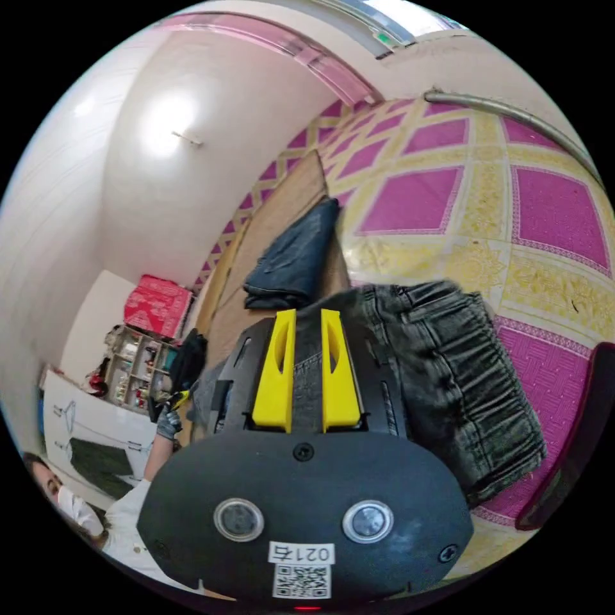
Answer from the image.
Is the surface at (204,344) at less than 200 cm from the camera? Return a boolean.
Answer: true
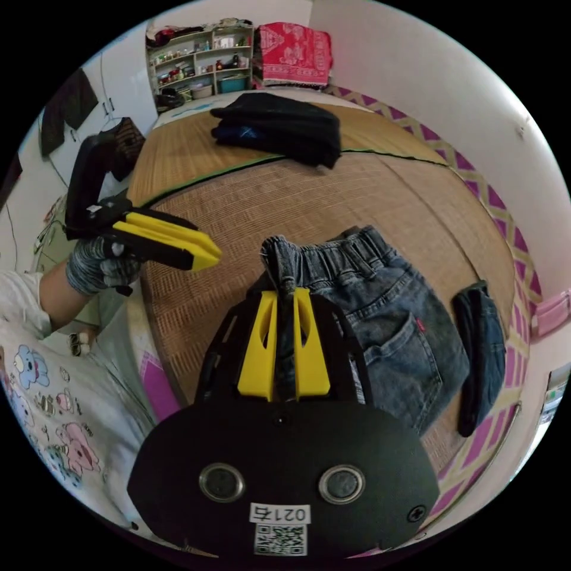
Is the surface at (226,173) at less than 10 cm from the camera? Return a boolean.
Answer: false
